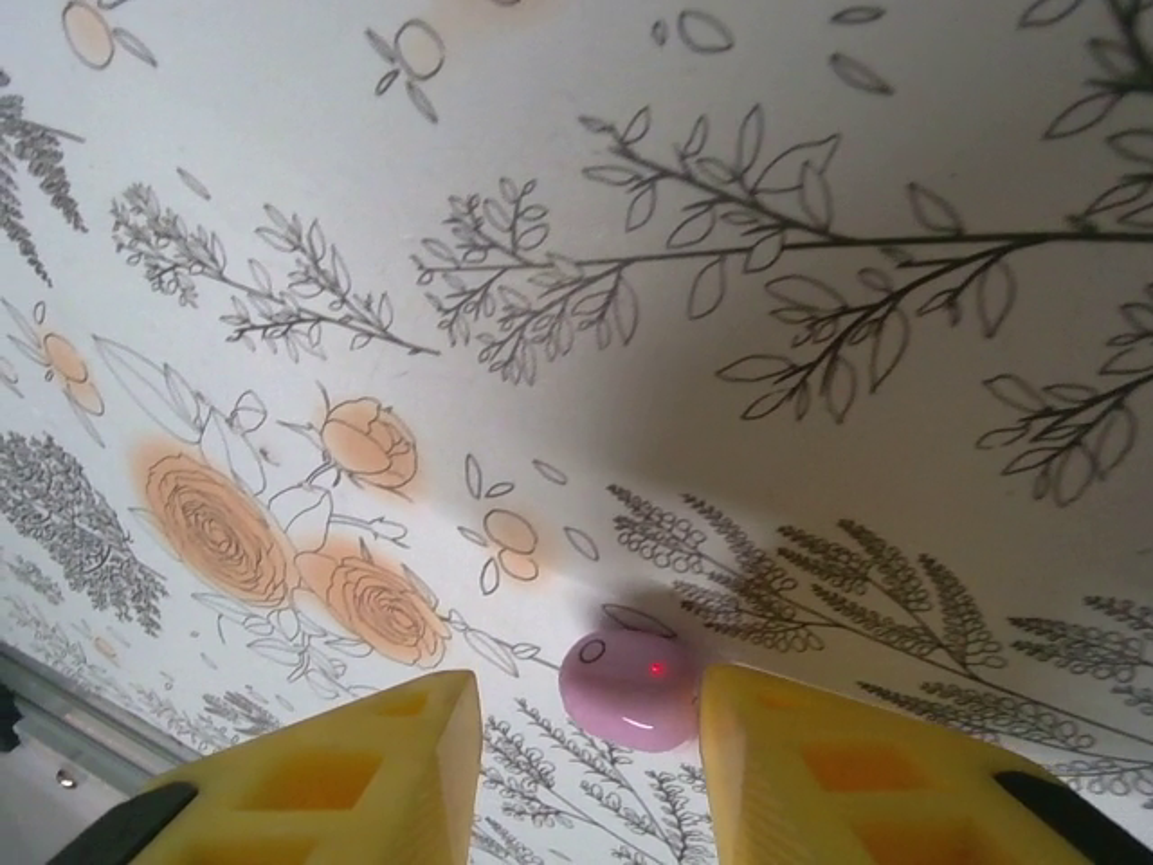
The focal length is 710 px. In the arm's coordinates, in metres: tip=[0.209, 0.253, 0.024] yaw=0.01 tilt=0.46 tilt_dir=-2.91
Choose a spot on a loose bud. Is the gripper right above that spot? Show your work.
Loose bud: at (627, 691)
Where the gripper would land: (604, 674)
Gap right in the image ~ 0.003 m
Gap up in the image ~ -0.001 m
Image right, in the arm's axes = (cos(yaw), sin(yaw)) = (cos(0.01), sin(0.01)) = (1.000, 0.010)
Image up, in the arm's axes = (-sin(yaw), cos(yaw)) = (-0.010, 1.000)
Move = gap right * image right + gap up * image up = 0.003 * (1.000, 0.010) + (-0.001) * (-0.010, 1.000) = (0.003, -0.001) m
Target = tip + move = (0.209, 0.253) + (0.003, -0.001) = (0.212, 0.252) m
Distance to move = sqrt(0.003**2 + (-0.001)**2) = 0.003 m
Lined up (within 0.02 m)? 0.003 < 0.02, so yes
